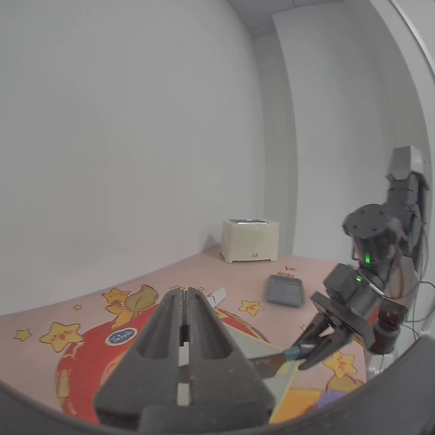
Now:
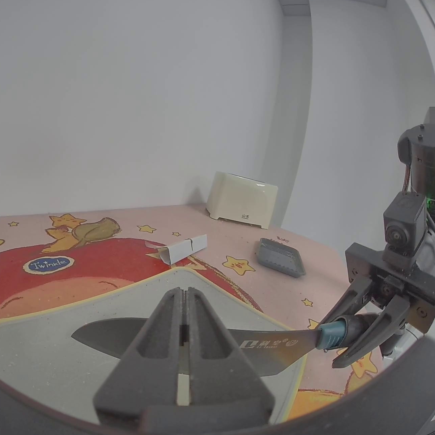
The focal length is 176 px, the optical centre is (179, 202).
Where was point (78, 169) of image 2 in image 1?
[115, 253]
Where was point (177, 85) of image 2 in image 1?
[177, 157]
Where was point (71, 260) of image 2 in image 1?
[134, 330]
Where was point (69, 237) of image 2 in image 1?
[125, 310]
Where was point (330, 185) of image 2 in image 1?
[332, 195]
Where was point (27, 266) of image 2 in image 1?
[108, 341]
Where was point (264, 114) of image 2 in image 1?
[256, 143]
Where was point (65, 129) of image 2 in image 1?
[100, 227]
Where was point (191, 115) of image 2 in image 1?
[193, 178]
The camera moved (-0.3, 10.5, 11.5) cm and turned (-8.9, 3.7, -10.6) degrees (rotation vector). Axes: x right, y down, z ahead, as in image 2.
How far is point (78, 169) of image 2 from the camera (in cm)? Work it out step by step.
Same point in image 1: (115, 253)
Lens distortion: too large to triangulate
Depth by eye ≈ 35.2 cm
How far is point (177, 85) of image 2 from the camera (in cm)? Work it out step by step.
Same point in image 1: (177, 157)
Lens distortion: too large to triangulate
Depth by eye ≈ 49.1 cm
